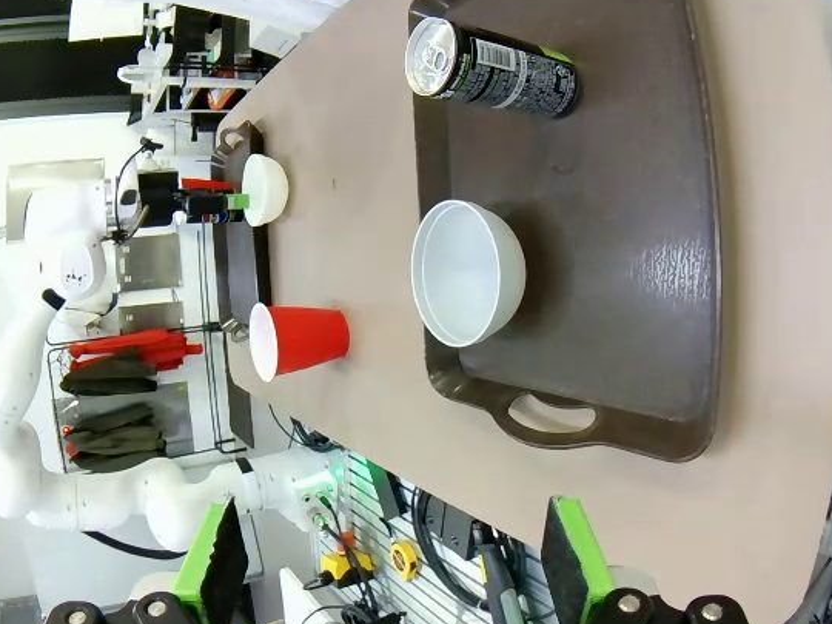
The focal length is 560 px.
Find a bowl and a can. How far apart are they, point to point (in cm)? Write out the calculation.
Bowl: at (467, 259), depth ≈ 46.0 cm
Can: at (464, 63), depth ≈ 29.5 cm
Gap in the image plane ≈ 9.4 cm
Depth gap = 46.0 − 29.5 = 16.5 cm
Total distance = √(gap in the image plane² + depth gap²) = √(9.4² + 16.5²) = 19.0 cm
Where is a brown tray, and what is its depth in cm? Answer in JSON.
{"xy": [604, 190], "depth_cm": 34.9}
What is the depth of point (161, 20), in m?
2.632
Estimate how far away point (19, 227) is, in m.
3.651
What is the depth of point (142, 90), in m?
2.895
